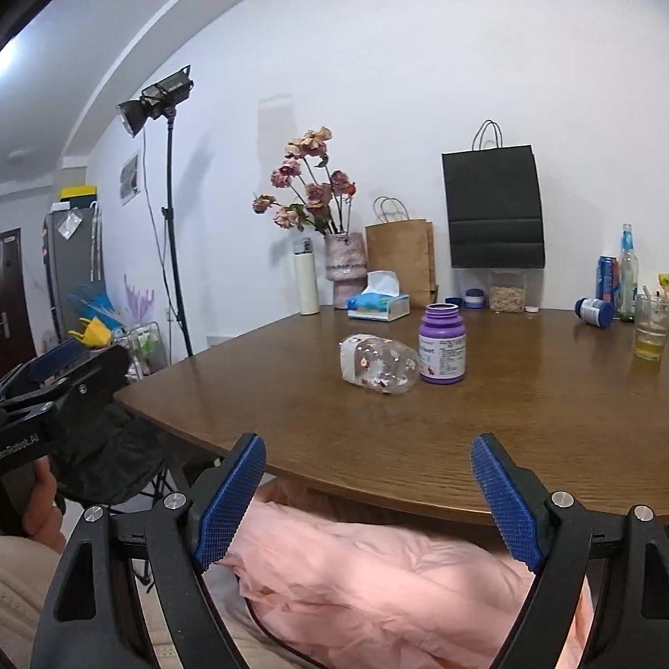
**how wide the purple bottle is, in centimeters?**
approximately 6.2 centimeters

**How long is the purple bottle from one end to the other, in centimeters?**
approximately 10.3 centimeters

